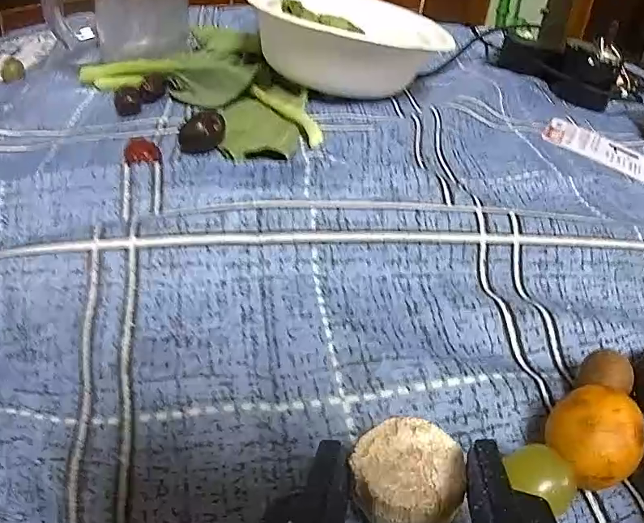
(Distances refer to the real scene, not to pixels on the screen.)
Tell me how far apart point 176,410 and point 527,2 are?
1.30 meters

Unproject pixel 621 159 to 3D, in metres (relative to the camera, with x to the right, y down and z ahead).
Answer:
(0.219, -0.084, 0.319)

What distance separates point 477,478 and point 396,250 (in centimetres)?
12.0

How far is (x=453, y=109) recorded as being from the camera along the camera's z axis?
0.34 metres

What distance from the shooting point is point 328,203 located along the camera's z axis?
22.7cm

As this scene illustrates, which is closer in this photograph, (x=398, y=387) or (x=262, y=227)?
(x=398, y=387)

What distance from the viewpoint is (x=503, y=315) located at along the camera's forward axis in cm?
18.3

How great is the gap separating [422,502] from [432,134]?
238 millimetres

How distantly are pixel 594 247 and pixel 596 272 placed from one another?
1.8 centimetres

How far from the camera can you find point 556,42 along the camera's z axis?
41.9 centimetres

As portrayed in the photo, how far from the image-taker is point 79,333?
16.5cm

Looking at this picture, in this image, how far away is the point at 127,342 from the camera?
0.537 feet

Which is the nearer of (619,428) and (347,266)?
(619,428)

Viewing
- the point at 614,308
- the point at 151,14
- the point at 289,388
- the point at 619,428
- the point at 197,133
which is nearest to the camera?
the point at 619,428

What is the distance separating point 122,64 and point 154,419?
0.998 ft

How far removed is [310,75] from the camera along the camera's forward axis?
310 mm

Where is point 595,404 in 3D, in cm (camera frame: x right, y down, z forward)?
(7.9, 4.1, 12.5)

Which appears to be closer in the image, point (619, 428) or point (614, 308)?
point (619, 428)

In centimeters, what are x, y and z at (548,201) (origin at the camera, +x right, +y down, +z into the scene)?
(12.2, -3.6, 25.1)

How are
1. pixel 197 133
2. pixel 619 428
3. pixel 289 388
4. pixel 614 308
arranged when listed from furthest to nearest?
1. pixel 197 133
2. pixel 614 308
3. pixel 289 388
4. pixel 619 428

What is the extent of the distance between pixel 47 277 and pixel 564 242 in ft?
0.76

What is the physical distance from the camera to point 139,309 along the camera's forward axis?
174 millimetres

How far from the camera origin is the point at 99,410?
144 mm
